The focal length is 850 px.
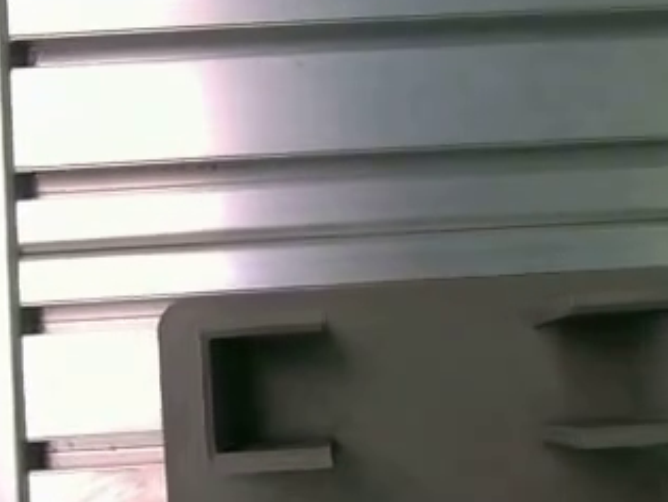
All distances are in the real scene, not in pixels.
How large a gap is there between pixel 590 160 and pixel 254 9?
0.362 feet

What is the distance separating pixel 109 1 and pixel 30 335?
0.336ft

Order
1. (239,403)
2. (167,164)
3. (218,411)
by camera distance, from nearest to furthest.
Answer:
(218,411)
(239,403)
(167,164)

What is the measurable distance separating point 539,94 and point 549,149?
0.02 m

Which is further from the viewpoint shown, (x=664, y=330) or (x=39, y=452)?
(x=39, y=452)

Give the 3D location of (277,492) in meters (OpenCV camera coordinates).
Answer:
(-0.016, 0.069, 0.235)

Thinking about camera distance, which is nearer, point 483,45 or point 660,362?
point 660,362

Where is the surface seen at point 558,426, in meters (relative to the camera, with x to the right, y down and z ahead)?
(0.062, 0.048, 0.227)

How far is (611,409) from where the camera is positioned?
23.9 cm

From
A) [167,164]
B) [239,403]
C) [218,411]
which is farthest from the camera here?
[167,164]

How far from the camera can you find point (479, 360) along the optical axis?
0.791 ft

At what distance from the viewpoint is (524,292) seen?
0.24m

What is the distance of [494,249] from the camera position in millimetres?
253

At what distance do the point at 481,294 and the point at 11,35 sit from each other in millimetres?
160

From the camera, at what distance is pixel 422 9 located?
262 millimetres

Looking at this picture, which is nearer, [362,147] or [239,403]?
[239,403]

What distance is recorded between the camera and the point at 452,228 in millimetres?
254

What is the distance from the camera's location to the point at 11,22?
0.26 meters

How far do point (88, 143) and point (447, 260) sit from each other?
0.368 ft

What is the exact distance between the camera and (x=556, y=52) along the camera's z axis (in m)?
0.26

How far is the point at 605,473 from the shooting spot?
0.775 feet

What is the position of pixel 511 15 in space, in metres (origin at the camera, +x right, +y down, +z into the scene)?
(0.053, -0.070, 0.262)

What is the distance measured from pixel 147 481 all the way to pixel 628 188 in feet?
0.55
